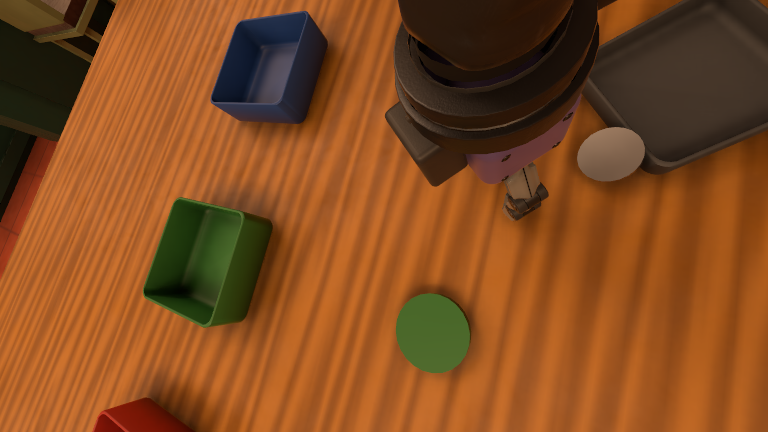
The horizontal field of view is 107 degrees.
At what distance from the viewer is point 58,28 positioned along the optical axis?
60.59 inches

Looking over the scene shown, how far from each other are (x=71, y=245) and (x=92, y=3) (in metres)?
1.908

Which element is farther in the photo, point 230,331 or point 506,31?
point 230,331

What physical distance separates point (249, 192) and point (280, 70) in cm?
15.6

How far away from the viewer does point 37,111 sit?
1.796 meters

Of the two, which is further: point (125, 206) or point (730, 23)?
point (125, 206)

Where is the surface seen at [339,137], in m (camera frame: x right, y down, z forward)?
(-0.047, -0.082, 0.301)

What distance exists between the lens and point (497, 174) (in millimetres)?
126

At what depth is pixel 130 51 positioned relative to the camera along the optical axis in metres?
0.516

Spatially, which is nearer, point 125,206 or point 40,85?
point 125,206

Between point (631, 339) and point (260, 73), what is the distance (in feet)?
1.468

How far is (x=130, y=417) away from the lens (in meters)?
0.280

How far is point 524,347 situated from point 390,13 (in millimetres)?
344

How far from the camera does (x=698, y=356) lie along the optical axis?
16.9 centimetres

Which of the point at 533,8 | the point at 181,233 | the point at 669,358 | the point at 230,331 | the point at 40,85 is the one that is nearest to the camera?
the point at 533,8

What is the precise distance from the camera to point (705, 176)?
0.185 metres

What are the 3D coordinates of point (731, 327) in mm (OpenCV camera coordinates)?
(202, 65, 166)

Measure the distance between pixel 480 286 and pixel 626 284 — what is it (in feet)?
0.300

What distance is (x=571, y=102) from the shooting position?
9.5 centimetres

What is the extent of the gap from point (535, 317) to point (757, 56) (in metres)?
0.223

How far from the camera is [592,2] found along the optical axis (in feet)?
0.276

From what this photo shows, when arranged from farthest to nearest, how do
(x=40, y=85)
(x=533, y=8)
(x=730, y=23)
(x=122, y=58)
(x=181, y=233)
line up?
(x=40, y=85), (x=122, y=58), (x=181, y=233), (x=730, y=23), (x=533, y=8)

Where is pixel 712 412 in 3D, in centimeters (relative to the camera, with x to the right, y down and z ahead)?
(18.6, 11.1, 16.2)
